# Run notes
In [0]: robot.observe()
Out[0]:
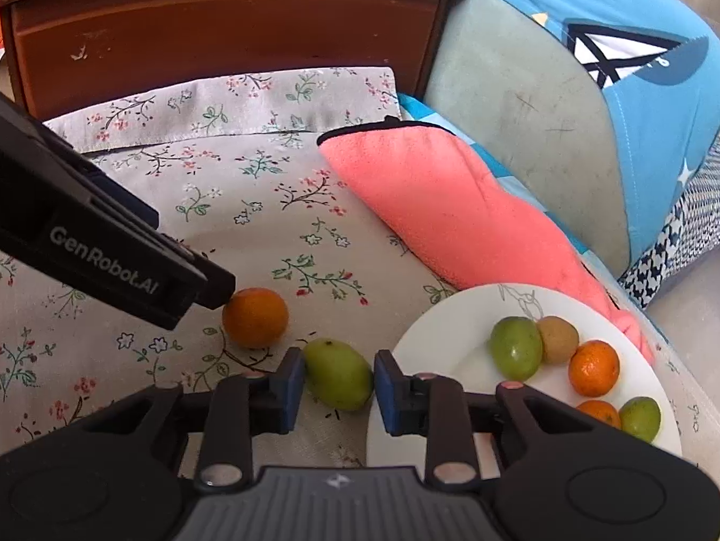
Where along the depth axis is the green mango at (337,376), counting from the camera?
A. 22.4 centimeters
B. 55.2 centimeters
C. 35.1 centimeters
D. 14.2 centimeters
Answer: D
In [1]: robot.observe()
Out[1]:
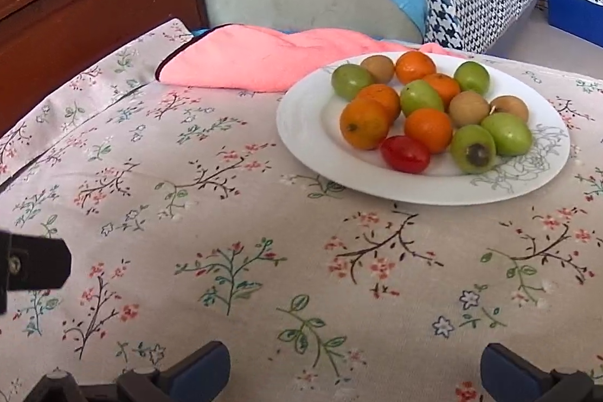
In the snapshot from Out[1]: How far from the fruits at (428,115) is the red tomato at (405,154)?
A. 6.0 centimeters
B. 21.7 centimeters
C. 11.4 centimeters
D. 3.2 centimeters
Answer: D
